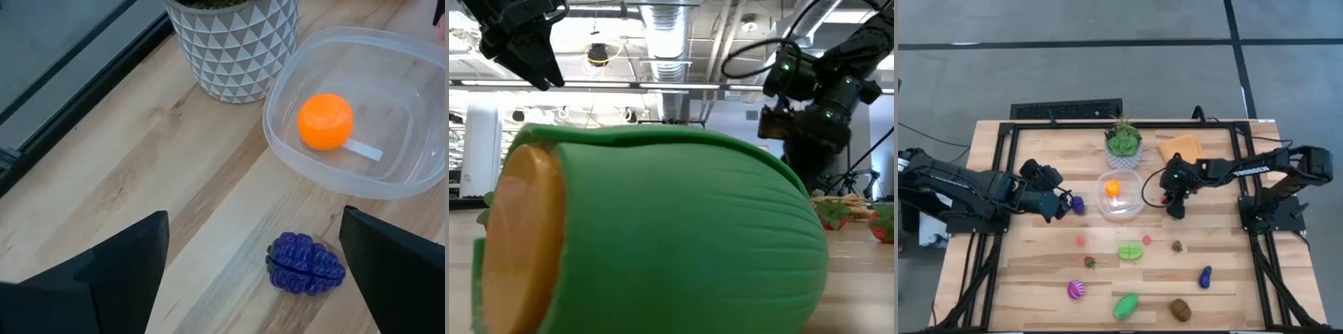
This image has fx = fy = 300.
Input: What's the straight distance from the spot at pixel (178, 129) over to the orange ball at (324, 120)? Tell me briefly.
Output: Around 17.2 cm, point to point.
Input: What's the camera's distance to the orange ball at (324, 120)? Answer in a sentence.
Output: Its depth is about 27.6 cm.
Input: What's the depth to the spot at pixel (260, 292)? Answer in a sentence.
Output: I'd say 27.0 cm.
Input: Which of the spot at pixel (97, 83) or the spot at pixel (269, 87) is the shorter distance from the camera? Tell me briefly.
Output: Closer: the spot at pixel (269, 87)
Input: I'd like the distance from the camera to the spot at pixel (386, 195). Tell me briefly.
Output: Depth: 25.0 cm.
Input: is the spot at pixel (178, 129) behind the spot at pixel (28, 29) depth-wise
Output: No.
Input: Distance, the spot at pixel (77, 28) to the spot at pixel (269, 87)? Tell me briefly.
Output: 217.5 cm or so.
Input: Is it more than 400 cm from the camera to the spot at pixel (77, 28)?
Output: No.
